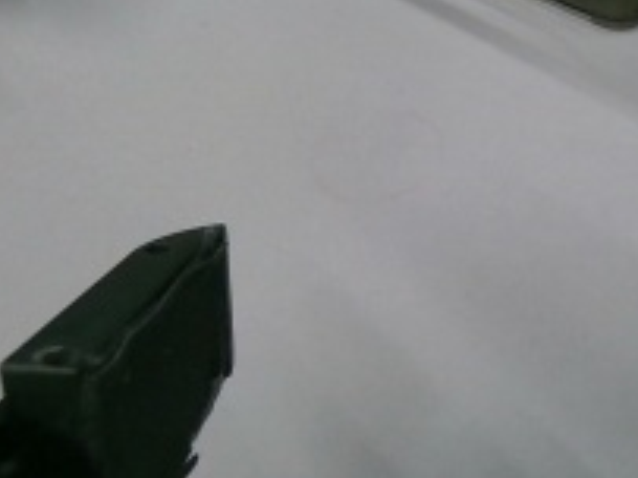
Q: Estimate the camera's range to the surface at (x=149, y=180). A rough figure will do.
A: 21 centimetres.
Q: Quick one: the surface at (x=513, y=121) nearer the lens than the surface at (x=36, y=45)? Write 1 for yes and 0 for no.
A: 1
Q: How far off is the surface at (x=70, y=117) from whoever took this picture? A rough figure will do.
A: 24 centimetres.
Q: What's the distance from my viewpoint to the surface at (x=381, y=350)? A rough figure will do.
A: 16 centimetres.
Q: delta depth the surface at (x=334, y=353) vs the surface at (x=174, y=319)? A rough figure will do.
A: 8 centimetres.
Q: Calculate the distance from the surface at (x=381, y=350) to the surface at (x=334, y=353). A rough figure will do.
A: 1 centimetre.
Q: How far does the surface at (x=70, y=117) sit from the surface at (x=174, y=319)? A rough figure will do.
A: 19 centimetres.
